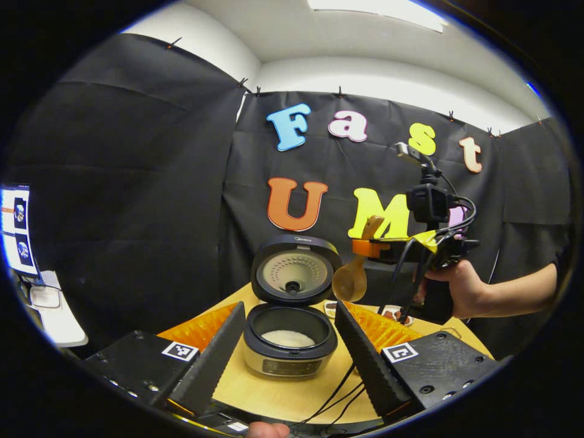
[request] Which object lies further away from the lens, the point at 244,347 or the point at 218,165?
[reply] point at 218,165
[request] Tell me the distance between the point at 244,347 and the point at 218,165. Measure in mm. Number only.
[reply] 929
[request] I need to know: is the point at 417,323 nearer the camera than the point at 443,152 is? True or false?
[reply] True.
[request] Of the point at 359,337 and the point at 384,106, which lies nearer to the camera?
[reply] point at 359,337
[request] What depth would a depth sensor at the camera report for the point at 328,86? Measure in mm. Number only.
[reply] 969
[request] I need the actual distance from the point at 359,337 to the point at 328,86, not the on-screen one. Measure in mm. Number only.
[reply] 1387
[request] How far off is the point at 384,106 from the point at 443,152? Measure in mm. Number only.
[reply] 468
